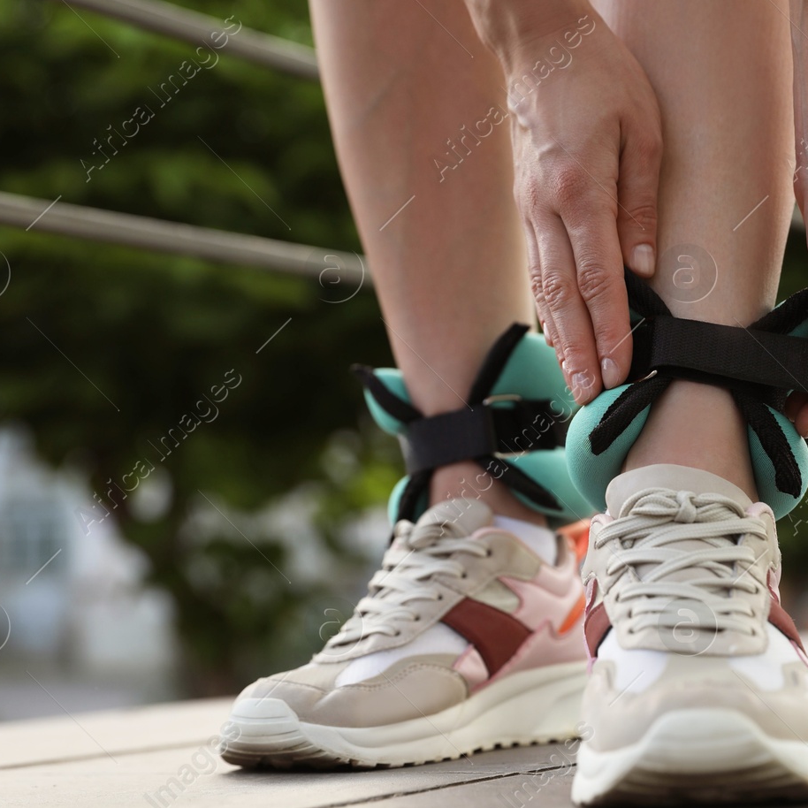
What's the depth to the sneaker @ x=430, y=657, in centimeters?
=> 116.1 cm
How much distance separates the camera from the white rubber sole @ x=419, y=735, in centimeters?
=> 112.9 cm
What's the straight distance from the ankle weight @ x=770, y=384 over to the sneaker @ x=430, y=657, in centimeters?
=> 27.3 cm
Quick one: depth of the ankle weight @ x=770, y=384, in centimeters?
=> 102.2 cm
